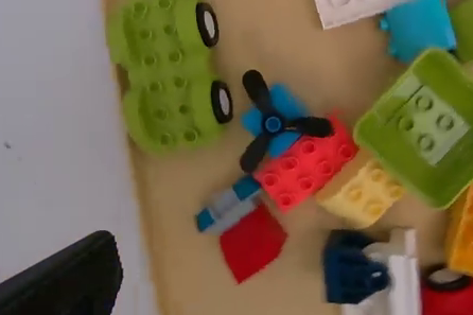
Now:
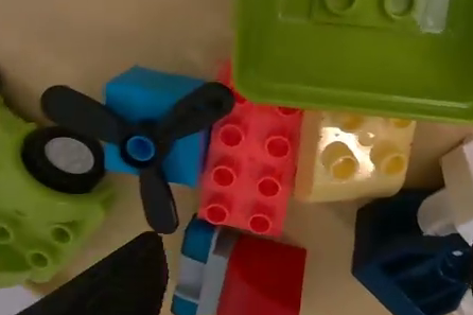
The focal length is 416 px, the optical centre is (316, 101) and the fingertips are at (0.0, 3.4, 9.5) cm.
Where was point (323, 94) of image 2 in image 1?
[380, 156]
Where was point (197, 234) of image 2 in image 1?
[248, 184]
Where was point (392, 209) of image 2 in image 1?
[354, 237]
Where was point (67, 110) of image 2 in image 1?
[250, 84]
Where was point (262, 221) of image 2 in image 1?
[287, 199]
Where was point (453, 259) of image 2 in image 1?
[374, 275]
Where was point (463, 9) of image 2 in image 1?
[449, 163]
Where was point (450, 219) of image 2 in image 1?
[385, 254]
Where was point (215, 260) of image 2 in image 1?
[247, 204]
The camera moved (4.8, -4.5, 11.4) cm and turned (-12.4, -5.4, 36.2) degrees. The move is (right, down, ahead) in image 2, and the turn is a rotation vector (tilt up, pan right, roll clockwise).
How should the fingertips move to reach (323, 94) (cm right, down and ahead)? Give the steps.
Match in image 1: (380, 156)
Lens distortion: small
Corrected for the turn = (380, 156) rotated by (12.4, 5.4, -36.2) degrees = (412, 10)
Shift in x = 412 - 323 = 89 px
Pixels from centre = 412 - 316 = 96 px
Depth = (focal length * move right - pixels from centre * move ahead) / shift = (416 * 4.8 - 96 * 11.4) / 89 = (1996.8 - 1094.4) / 89 = 902.4 / 89 = 10.1 cm
Right of the camera = (x - centre x) * depth / focal length = (323 - 316) * 10.1 / 416 = 0.2 cm
Down from the camera = (y - centre y) * depth / focal length = (94 - 101) * 10.1 / 416 = -0.2 cm
From the fingertips = (right, down, depth) - fingertips = (0.2, -0.2, 10.1) - (0.0, 3.4, 9.5) = (0.2, -3.6, 0.6) cm
If I closed now, would that point be between the fingertips? no
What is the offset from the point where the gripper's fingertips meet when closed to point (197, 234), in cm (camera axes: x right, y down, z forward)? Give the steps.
Match in image 1: (248, 184)
Lens distortion: small
Corrected for the turn = (248, 184) rotated by (12.4, 5.4, -36.2) degrees = (320, 110)
Shift in y = 110 - 234 = -124 px
Pixels from centre = 110 - 101 = 9 px
Depth = (focal length * move down - pixels from centre * move ahead) / shift = (416 * (-4.5) - 9 * 11.4) / (-124) = (-1872 - 102.6) / (-124) = -1974.6 / (-124) = 15.9 cm
Right of the camera = (x - centre x) * depth / focal length = (197 - 316) * 15.9 / 416 = -4.5 cm
Down from the camera = (y - centre y) * depth / focal length = (234 - 101) * 15.9 / 416 = 5.1 cm
From the fingertips = (right, down, depth) - fingertips = (-4.5, 5.1, 15.9) - (0.0, 3.4, 9.5) = (-4.5, 1.7, 6.4) cm
If I closed now, would that point be between the fingertips? no
